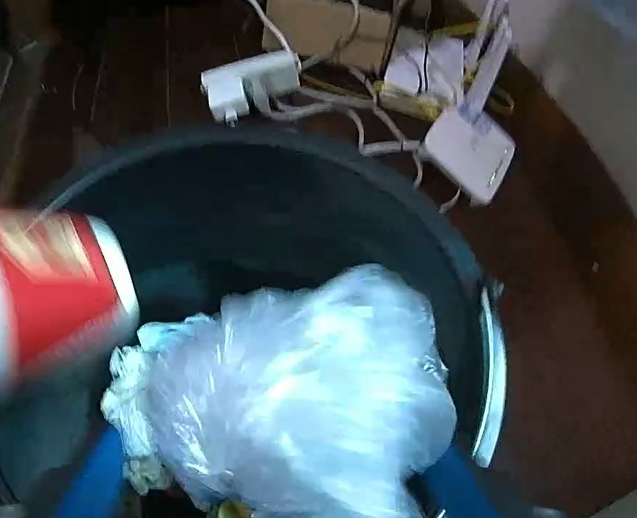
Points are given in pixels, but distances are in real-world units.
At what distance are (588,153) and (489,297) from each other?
1.702ft

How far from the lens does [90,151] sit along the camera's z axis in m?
0.54

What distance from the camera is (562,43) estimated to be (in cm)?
54.9

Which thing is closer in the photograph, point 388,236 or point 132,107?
point 388,236

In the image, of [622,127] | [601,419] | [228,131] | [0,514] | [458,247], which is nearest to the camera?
[0,514]

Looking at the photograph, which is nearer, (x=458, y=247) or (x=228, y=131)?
(x=458, y=247)

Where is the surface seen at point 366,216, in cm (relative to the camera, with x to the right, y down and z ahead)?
(2.7, -2.3, 24.3)

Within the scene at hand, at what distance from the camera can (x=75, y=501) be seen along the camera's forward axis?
70 millimetres

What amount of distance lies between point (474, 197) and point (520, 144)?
19.6 cm

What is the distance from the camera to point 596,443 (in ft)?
1.32

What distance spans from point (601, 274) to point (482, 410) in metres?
0.49

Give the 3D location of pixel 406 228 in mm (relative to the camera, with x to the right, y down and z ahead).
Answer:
(45, -16, 226)

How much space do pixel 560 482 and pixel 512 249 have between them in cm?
28.4

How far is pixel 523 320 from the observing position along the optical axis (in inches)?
18.60

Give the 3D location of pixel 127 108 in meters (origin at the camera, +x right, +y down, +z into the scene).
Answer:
(-0.277, -0.232, 0.592)

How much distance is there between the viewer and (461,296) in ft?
0.65

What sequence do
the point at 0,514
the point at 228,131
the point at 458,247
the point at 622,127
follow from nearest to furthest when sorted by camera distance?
the point at 0,514 < the point at 458,247 < the point at 228,131 < the point at 622,127

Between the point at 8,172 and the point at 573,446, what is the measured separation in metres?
0.70

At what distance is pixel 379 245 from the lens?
0.25 meters

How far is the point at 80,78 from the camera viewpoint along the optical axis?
633 millimetres

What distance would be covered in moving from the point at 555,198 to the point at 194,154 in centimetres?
55.1

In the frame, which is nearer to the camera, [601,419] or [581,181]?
[601,419]

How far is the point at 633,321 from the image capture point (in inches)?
18.88
